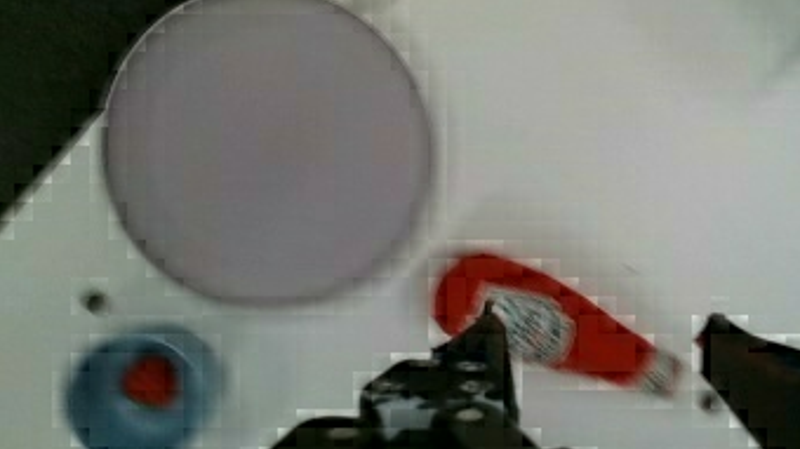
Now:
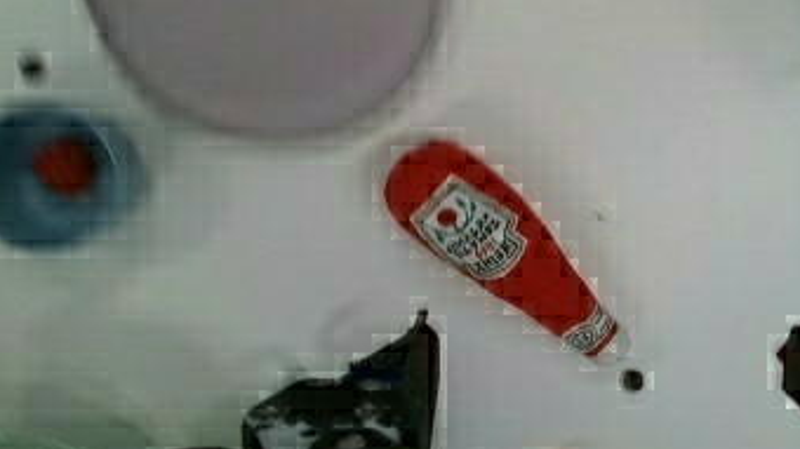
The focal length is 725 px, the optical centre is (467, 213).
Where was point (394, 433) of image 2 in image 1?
on the gripper
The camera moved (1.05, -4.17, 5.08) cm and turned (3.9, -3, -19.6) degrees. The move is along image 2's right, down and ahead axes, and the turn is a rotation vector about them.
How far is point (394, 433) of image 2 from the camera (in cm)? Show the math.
In image 1: it moves with the camera, so can't triangulate
Estimated depth ≈ 10.9 cm
